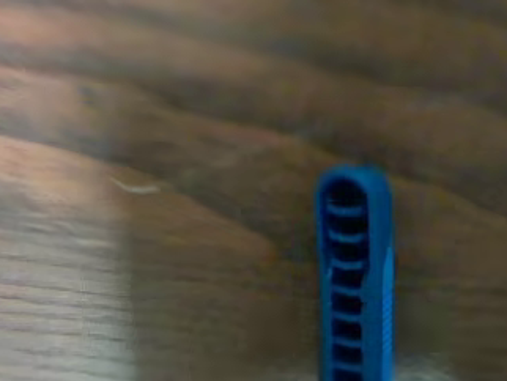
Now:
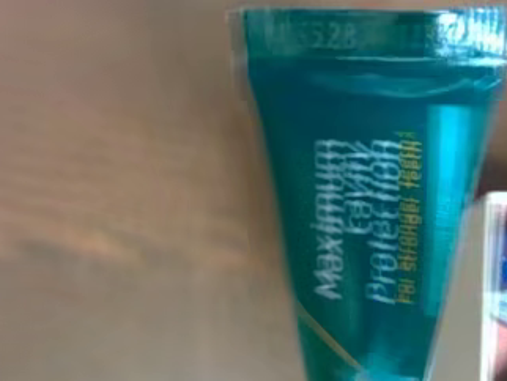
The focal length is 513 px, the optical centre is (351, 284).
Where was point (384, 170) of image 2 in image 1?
moved
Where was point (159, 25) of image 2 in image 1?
out of view
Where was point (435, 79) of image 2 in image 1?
moved
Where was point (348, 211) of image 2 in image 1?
moved
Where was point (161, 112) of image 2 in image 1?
out of view
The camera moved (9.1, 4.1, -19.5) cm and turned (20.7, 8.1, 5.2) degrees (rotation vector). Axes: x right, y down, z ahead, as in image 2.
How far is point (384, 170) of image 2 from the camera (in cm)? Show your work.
Match in image 1: it moved, so can't triangulate
Depth ≈ 6.3 cm
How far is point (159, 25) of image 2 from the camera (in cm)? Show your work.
Match in image 1: out of view, so can't triangulate
Depth ≈ 29.7 cm
